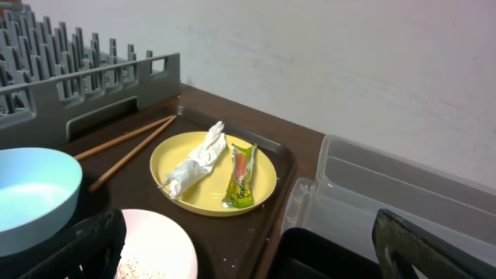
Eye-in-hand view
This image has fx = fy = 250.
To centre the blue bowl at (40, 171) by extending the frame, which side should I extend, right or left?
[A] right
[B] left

B

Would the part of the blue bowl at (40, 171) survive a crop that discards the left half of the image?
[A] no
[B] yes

A

